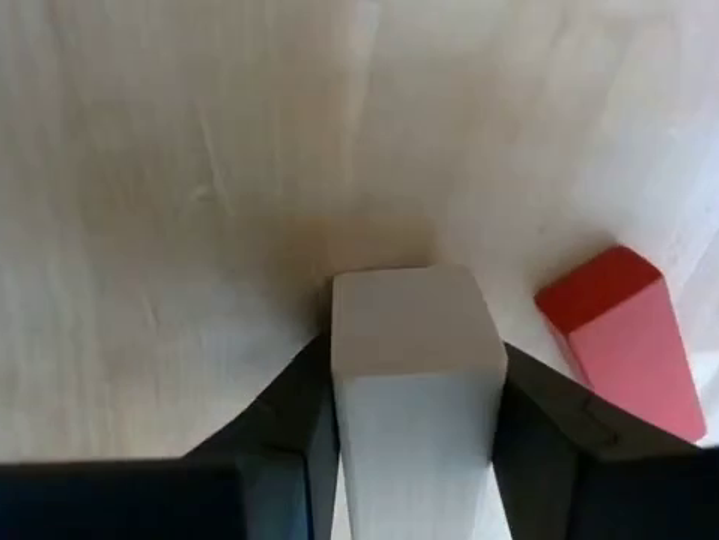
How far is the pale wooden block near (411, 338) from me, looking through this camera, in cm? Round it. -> The pale wooden block near (411, 338) sits about 8 centimeters away.
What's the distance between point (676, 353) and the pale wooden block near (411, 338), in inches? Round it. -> Best guess: 3 inches.
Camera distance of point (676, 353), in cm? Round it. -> That's 12 centimeters.
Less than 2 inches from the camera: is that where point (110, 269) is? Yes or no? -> no
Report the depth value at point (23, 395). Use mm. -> 102 millimeters or so.
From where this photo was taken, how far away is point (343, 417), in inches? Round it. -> That's 3 inches.
